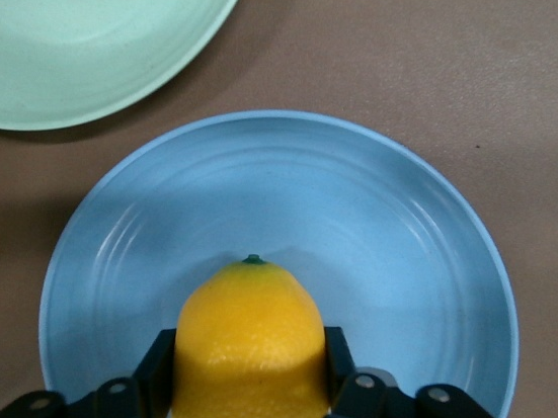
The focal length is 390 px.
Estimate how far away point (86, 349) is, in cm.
17.2
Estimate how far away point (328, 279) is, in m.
0.168
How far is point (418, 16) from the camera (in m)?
0.163
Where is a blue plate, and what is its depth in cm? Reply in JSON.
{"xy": [406, 252], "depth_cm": 16.8}
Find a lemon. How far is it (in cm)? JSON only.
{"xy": [247, 364], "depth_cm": 12.1}
